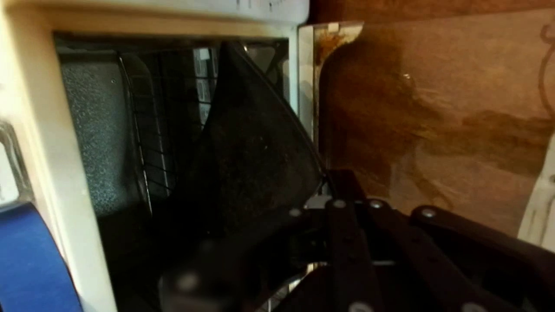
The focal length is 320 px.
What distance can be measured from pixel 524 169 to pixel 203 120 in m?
0.254

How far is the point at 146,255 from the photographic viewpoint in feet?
1.381

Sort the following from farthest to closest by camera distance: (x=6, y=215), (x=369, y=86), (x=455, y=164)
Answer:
1. (x=369, y=86)
2. (x=455, y=164)
3. (x=6, y=215)

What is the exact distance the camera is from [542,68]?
6.82 inches

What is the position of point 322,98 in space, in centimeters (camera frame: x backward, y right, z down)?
(-27.0, 3.6, -5.0)

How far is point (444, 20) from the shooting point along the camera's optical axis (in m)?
0.198

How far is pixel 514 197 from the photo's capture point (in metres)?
0.197

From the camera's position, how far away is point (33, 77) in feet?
0.413

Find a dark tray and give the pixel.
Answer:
(259, 151)

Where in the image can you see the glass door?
[433, 129]

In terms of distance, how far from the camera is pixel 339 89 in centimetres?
25.9

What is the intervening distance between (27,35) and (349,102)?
20.3 centimetres

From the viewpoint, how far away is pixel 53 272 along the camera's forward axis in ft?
0.497

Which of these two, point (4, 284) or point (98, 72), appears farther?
point (98, 72)

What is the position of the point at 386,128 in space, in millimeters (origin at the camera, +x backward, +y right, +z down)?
(-241, 80, -21)

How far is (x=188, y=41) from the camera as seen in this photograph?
197 millimetres

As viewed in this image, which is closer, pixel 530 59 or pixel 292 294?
pixel 292 294

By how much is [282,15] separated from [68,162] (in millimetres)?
155

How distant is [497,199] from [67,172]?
0.794 feet
